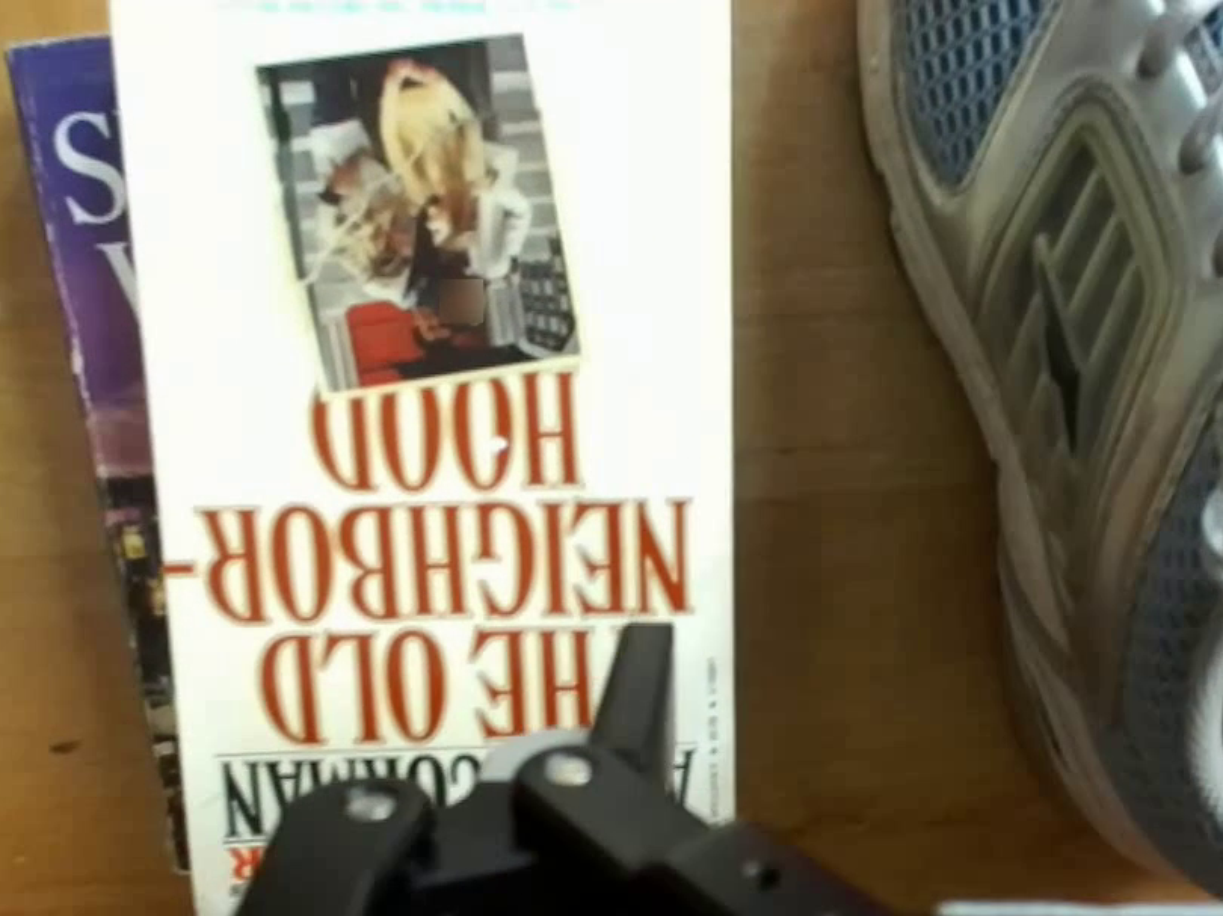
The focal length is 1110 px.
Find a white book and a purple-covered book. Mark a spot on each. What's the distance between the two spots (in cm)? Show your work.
White book: pixel (429, 168), depth ~ 19.6 cm
Purple-covered book: pixel (61, 70), depth ~ 20.6 cm
Difference across the image ~ 7.5 cm
Depth difference = 20.6 - 19.6 = 1.0 cm
Distance = sqrt(difference across the image**2 + depth difference**2) = sqrt(7.5**2 + 1.0**2) = 7.6 cm
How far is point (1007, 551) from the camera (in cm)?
23.7
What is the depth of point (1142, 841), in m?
0.233
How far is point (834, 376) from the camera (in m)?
0.253
